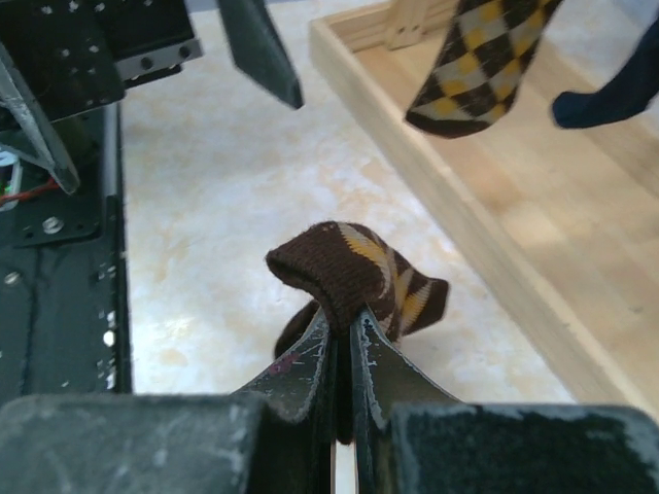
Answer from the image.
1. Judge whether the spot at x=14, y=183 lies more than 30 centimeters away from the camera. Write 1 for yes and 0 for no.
1
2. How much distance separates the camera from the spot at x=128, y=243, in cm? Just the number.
40.9
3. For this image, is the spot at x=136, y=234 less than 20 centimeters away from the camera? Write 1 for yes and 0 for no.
0
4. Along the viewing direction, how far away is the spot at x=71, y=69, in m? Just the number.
0.211
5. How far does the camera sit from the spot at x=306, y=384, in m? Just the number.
0.081
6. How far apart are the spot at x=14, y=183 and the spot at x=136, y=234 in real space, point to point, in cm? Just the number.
13.2
